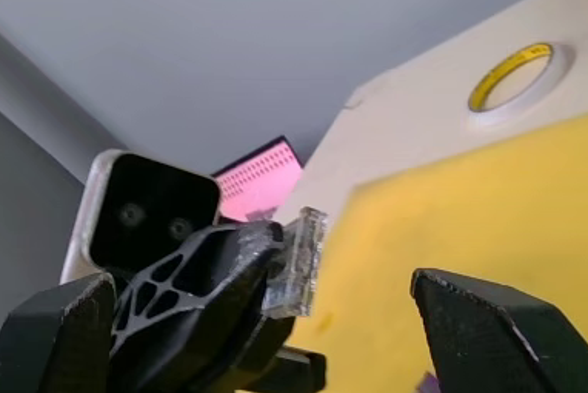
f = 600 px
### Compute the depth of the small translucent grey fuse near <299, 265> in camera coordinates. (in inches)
Around 4.2 inches.

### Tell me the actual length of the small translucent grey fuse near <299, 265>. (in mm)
It measures roughly 20 millimeters.

